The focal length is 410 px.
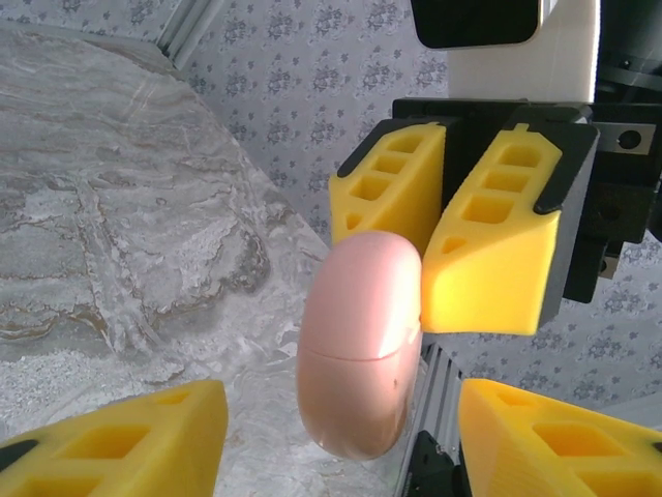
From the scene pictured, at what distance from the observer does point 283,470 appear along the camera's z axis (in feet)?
1.268

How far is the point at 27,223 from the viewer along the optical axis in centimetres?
35.2

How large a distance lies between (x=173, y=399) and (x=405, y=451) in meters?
0.516

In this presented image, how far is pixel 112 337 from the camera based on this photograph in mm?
346

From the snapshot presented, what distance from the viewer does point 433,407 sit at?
634 millimetres

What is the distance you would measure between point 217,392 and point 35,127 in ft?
1.506

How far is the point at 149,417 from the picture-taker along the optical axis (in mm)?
73

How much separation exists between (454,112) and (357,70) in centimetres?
56.3

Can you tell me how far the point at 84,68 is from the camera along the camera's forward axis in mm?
524

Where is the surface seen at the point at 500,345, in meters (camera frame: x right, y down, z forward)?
(0.308, 0.173, 0.725)

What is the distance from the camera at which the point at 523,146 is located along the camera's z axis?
0.381ft

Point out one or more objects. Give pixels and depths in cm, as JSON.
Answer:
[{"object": "closed pink charging case", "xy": [362, 352], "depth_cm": 8.3}]

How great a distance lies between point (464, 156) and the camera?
0.496 ft

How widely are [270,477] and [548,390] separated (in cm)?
57.2

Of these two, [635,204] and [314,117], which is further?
[314,117]

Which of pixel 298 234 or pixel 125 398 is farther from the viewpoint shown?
pixel 298 234

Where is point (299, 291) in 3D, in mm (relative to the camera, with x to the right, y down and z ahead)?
(-41, 59, 566)
